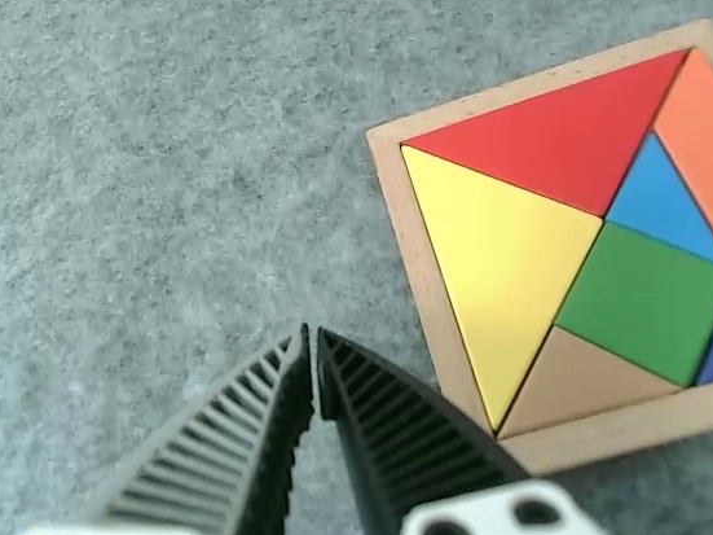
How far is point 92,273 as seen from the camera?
0.713ft

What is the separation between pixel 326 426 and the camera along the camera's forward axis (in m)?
0.17

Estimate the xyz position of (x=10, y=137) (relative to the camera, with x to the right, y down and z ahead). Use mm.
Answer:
(-152, -57, 259)

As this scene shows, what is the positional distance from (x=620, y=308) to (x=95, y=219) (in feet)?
0.62

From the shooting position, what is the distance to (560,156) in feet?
0.59

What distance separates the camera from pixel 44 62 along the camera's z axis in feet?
0.90

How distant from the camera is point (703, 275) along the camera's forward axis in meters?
0.16

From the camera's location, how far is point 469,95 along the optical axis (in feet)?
0.69

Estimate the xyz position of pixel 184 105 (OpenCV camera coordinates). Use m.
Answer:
(-0.072, -0.067, 0.243)

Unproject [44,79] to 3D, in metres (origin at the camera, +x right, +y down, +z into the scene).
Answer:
(-0.144, -0.087, 0.271)

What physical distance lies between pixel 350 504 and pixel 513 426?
50mm

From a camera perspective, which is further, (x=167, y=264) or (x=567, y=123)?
(x=167, y=264)

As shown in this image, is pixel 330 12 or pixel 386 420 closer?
pixel 386 420

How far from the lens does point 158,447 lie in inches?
3.60

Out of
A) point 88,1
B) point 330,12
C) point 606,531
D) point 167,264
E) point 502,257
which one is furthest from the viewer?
point 88,1

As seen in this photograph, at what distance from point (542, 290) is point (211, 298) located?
0.11 meters

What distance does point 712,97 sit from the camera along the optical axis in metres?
0.18

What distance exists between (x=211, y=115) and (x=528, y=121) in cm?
12.6

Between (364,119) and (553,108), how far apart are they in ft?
0.22

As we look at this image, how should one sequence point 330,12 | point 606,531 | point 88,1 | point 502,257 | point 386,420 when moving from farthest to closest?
1. point 88,1
2. point 330,12
3. point 502,257
4. point 606,531
5. point 386,420

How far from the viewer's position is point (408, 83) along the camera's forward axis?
22.1 centimetres

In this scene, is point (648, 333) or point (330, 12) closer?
point (648, 333)

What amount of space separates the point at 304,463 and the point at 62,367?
95mm
